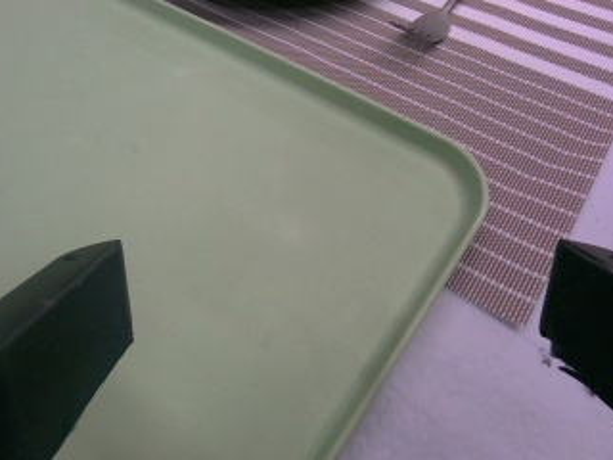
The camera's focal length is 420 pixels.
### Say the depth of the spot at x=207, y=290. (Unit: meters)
Looks like 0.181 meters.

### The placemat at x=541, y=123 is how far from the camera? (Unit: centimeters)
22.5 centimeters or so.

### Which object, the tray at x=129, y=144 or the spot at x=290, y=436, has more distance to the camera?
The tray at x=129, y=144 is more distant.

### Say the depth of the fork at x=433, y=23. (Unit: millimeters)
Roughly 265 millimeters from the viewpoint.

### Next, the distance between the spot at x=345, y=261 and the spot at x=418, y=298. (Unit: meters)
0.034 meters or so.

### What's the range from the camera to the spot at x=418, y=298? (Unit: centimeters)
Roughly 17.4 centimeters.

